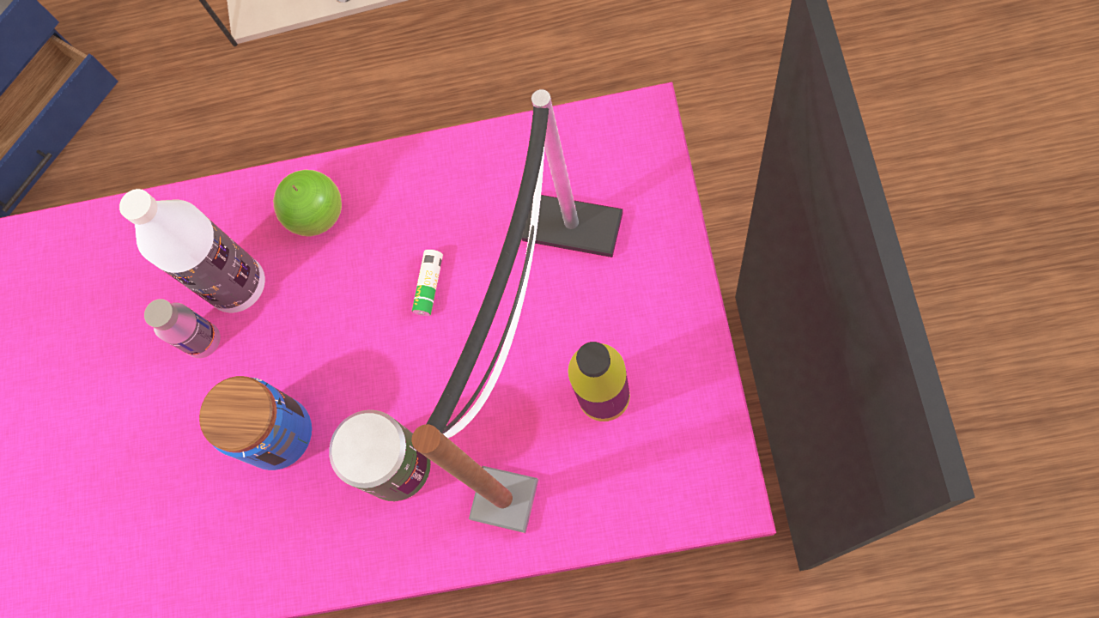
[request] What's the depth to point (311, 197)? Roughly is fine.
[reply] 1062mm
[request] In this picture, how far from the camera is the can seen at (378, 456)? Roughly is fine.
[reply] 919mm
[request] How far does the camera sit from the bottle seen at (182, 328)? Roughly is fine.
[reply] 1021mm
